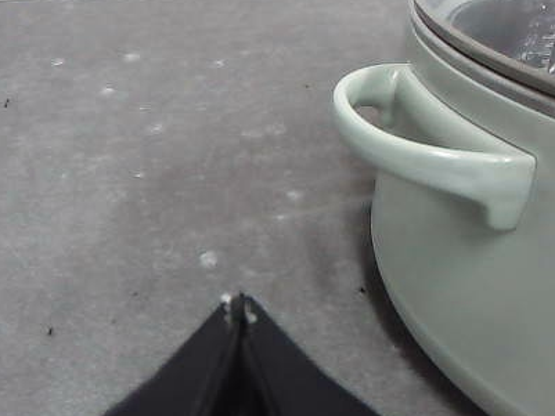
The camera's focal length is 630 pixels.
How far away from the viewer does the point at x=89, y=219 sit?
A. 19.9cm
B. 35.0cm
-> B.
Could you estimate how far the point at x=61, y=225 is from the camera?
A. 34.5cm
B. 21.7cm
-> A.
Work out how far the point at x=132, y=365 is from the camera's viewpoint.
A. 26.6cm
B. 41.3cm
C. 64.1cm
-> A.
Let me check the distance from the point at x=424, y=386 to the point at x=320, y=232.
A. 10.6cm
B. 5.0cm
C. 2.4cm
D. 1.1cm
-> A.
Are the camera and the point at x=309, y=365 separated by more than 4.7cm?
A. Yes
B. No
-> A.
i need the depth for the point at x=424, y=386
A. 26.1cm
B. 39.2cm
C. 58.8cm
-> A.
